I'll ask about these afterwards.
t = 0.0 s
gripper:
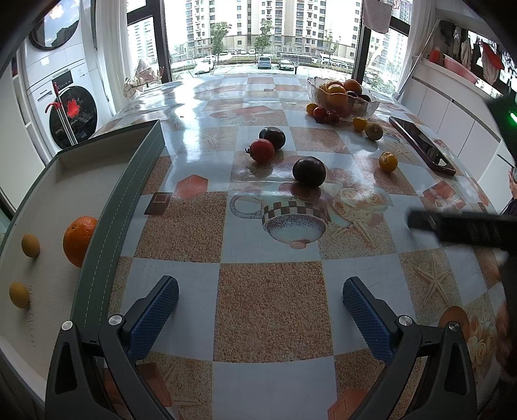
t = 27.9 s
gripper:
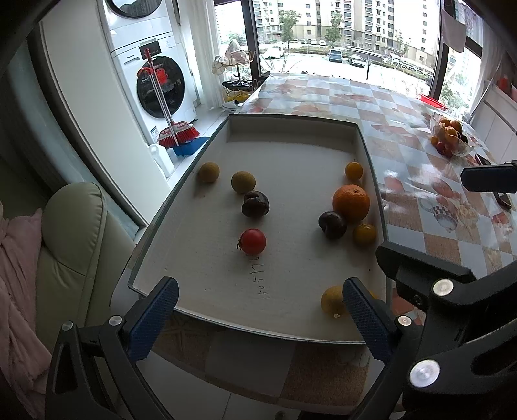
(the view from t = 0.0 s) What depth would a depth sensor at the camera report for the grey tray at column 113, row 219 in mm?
114mm
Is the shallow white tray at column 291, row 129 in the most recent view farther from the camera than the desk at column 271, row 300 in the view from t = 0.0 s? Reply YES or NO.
YES
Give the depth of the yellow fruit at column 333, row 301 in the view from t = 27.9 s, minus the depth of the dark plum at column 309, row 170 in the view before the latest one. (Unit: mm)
-25mm
